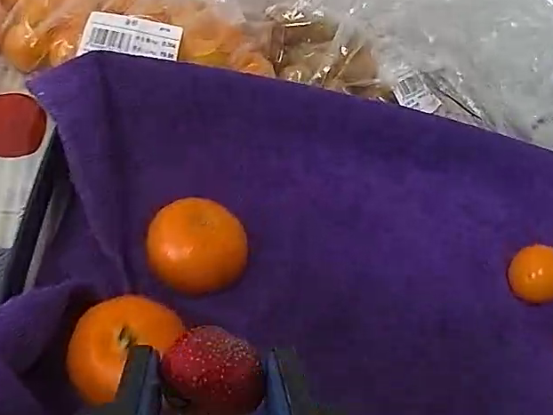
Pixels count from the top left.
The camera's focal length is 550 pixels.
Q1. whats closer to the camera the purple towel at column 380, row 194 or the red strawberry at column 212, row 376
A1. red strawberry

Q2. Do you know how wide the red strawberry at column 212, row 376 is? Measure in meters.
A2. 0.024

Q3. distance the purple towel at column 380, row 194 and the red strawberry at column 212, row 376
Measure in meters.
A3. 0.201

